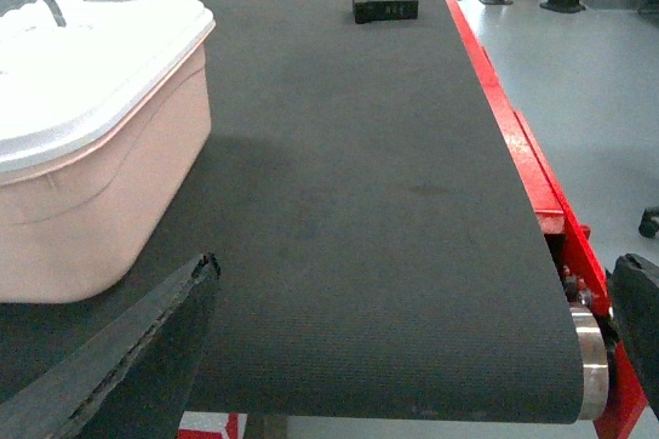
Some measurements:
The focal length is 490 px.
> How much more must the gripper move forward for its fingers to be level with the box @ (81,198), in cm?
About 17.8 cm.
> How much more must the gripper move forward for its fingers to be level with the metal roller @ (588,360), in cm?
About 15.2 cm.
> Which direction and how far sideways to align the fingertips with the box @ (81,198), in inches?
Close to 7.7 in left.
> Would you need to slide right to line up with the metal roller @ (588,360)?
yes
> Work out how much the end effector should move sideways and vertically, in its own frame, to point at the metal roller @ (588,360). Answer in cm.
Move the gripper 14.7 cm right and 22.8 cm down.
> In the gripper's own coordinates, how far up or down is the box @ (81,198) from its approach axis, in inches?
The up/down move of the end effector in its own frame that lines it up with the box @ (81,198) is 4.3 in down.
